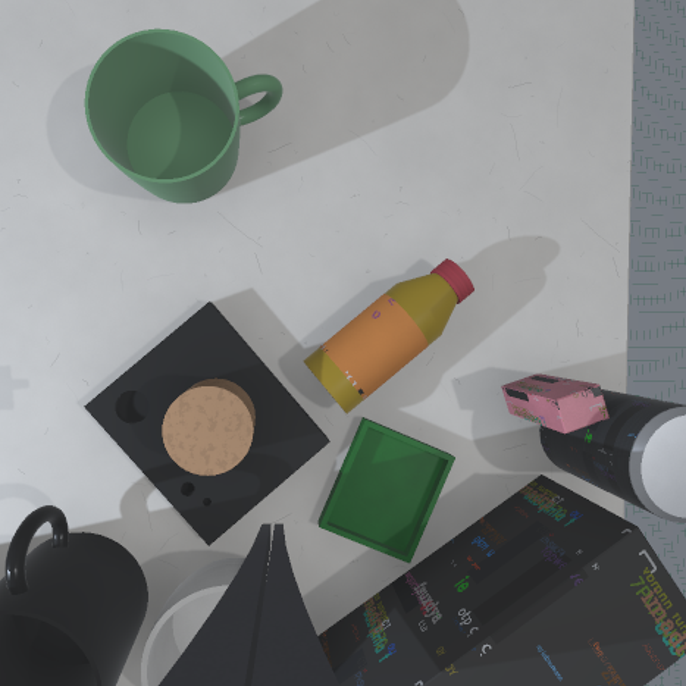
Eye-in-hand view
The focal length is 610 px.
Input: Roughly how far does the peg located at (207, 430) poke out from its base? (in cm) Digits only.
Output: 5.3
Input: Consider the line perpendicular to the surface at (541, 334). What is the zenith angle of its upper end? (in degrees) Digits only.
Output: 0
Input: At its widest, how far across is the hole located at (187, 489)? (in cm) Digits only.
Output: 1.0
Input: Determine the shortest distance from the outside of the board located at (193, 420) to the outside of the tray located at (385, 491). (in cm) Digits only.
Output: 1.8
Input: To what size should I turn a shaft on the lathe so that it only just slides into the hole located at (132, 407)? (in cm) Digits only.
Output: 2.3
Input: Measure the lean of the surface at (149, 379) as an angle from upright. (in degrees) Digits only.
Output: 90
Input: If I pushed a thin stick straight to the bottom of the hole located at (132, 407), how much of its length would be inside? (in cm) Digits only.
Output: 0.7
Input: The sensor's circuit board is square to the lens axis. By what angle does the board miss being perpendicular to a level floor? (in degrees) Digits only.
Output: 83
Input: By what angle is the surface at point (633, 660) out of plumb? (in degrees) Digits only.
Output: 90
